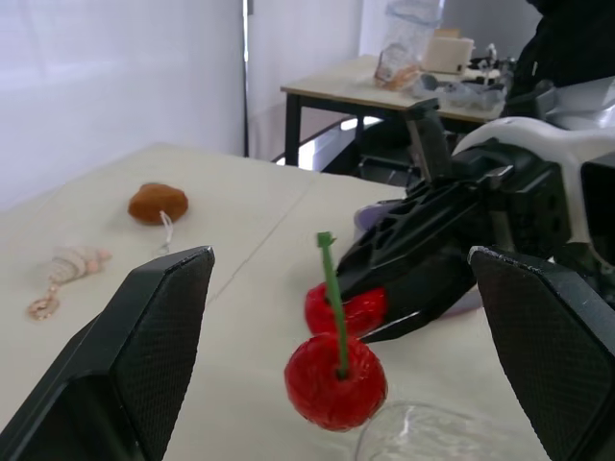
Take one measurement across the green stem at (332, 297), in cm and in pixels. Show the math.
Physical span ≈ 4.0 cm
Edge pixels: (325, 231), (342, 377)
Span in pixels = √((342 - 325)² + (377 - 231)²) = 147 px
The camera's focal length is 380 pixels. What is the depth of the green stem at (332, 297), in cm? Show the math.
Distance = focal length × physical span / span in pixels = 380 × 4.0 / 147 = 10.3 cm
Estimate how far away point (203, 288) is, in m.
0.091
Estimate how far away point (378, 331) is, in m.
0.123
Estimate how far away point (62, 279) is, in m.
0.428
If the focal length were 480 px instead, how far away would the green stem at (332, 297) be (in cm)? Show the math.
Distance = focal length × physical span / span in pixels = 480 × 4.0 / 147 = 13.1 cm
